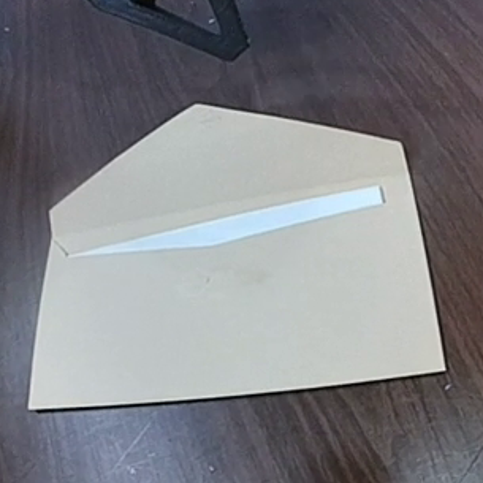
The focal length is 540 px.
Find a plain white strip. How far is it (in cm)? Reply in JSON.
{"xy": [225, 230], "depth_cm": 29.0}
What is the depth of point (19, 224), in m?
0.327
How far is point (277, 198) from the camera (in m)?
0.293
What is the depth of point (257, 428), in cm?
24.3
